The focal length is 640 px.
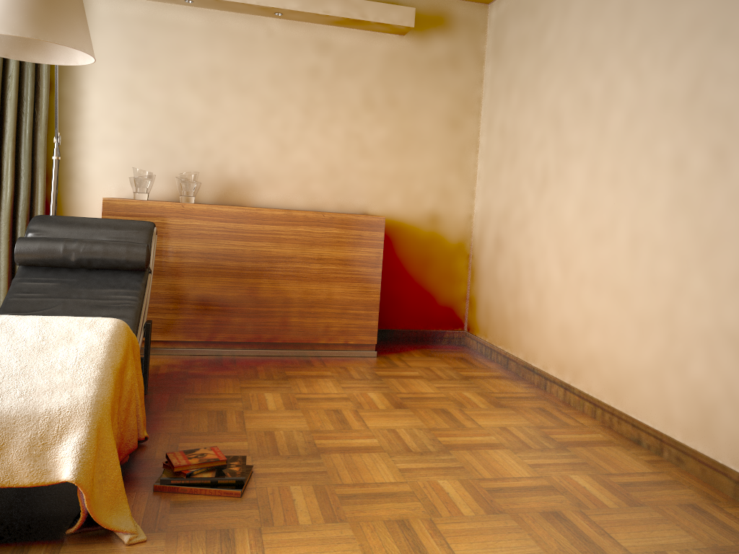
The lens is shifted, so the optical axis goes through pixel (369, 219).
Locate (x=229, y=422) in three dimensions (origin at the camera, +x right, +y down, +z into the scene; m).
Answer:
(-0.59, 0.85, 2.69)

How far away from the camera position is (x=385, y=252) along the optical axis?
4493 mm

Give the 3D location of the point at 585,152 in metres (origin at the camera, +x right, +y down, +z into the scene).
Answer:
(1.12, -0.35, 3.31)

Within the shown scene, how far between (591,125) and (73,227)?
2620 millimetres

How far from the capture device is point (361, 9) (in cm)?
416

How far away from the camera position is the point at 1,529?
5.68 feet

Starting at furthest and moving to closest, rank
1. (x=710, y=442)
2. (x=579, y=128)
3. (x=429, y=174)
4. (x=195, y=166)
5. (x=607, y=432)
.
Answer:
(x=429, y=174), (x=195, y=166), (x=579, y=128), (x=607, y=432), (x=710, y=442)

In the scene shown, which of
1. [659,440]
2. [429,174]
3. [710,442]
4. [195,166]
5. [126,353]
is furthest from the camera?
[429,174]

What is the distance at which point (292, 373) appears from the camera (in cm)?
353

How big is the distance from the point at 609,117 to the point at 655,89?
34 cm

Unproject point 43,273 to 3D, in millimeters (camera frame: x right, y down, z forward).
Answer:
(-1483, 246, 2902)

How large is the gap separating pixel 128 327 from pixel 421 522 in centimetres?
116

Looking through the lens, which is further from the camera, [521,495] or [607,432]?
[607,432]

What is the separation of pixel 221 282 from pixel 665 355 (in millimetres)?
2410

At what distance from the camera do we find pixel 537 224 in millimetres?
3749

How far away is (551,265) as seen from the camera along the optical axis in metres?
3.57

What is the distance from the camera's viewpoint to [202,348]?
3.81 m

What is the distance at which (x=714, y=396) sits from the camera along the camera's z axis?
7.84ft

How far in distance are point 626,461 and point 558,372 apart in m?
0.89

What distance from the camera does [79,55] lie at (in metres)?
2.43

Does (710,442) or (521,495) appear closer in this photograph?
(521,495)

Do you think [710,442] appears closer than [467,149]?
Yes

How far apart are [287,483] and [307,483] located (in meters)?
0.07
